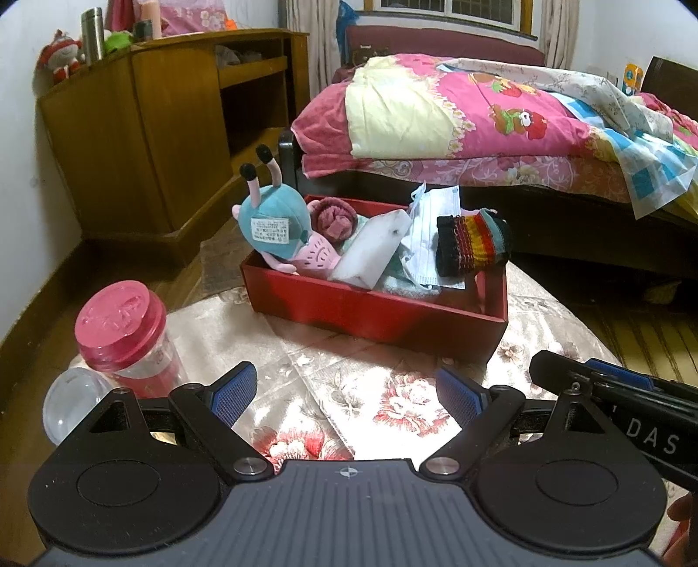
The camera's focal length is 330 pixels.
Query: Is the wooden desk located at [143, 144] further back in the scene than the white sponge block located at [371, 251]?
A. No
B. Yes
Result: B. Yes
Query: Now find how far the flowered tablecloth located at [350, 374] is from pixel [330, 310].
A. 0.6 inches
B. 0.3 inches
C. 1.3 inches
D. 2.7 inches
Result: D. 2.7 inches
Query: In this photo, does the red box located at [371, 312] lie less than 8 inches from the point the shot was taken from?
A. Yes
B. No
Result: B. No
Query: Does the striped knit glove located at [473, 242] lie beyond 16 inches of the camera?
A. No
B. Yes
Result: A. No
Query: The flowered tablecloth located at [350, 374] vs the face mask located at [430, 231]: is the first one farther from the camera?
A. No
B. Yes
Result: A. No
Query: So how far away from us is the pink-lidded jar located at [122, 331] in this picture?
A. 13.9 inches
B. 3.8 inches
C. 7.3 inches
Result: C. 7.3 inches
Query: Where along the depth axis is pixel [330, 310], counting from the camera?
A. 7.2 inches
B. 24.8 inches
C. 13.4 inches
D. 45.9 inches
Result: C. 13.4 inches
